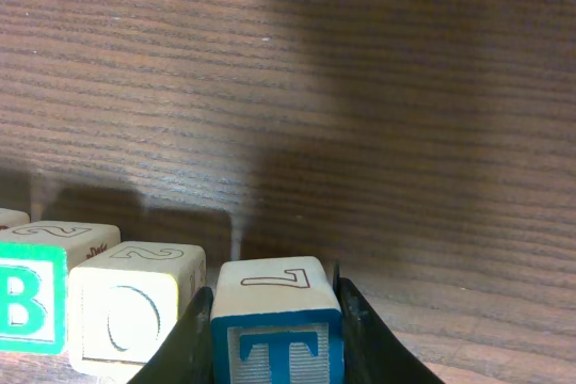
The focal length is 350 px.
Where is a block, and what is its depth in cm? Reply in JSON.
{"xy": [19, 260], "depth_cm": 9.1}
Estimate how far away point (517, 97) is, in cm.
10.7
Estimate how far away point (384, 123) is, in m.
0.11
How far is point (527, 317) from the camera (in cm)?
11.3
